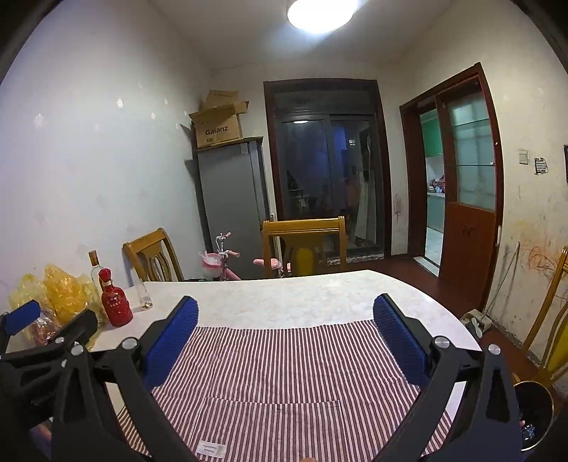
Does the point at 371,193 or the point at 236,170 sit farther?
the point at 371,193

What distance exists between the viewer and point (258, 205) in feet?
6.37

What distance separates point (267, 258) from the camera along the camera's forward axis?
107.9 cm

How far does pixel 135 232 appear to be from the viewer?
1044 millimetres

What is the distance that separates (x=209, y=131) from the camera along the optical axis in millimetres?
1795

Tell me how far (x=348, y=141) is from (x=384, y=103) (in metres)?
0.78

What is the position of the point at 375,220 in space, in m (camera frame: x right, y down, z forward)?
(1.256, -0.197, 2.919)

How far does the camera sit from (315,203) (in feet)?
9.33

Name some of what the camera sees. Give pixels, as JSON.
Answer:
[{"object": "dark trash bin", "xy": [533, 416]}]

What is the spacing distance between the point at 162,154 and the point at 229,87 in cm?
164.4

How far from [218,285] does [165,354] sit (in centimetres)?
80.7

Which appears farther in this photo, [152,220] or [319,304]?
[152,220]

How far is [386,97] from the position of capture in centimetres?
230.1

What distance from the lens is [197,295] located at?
0.76m

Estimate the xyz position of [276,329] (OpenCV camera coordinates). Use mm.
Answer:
(-29, 254, 543)

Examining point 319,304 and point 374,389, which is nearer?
point 374,389

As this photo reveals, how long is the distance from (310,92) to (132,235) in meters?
2.64

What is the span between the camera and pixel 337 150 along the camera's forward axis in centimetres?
267.5
